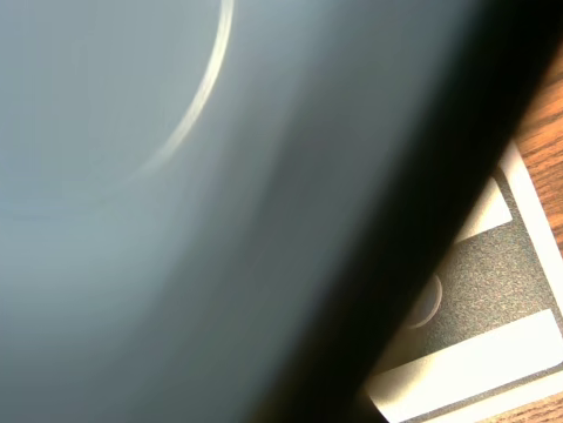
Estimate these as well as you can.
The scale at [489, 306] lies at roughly 8.6 cm from the camera.
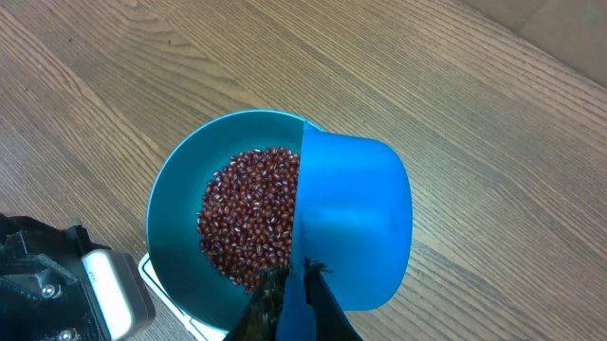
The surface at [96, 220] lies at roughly 34.3 cm from the camera.
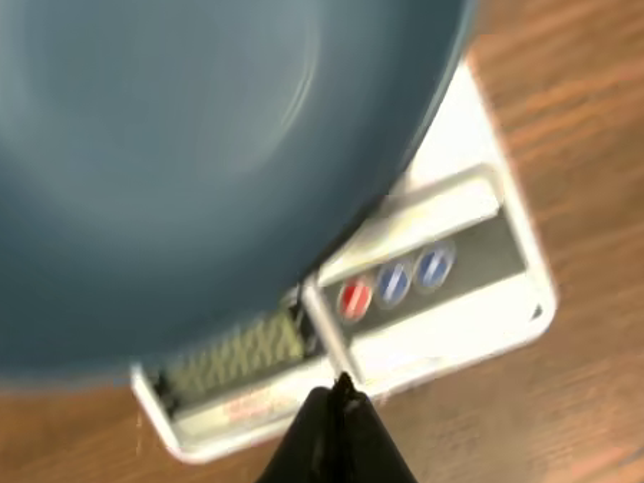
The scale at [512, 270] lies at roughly 15.2 cm from the camera.
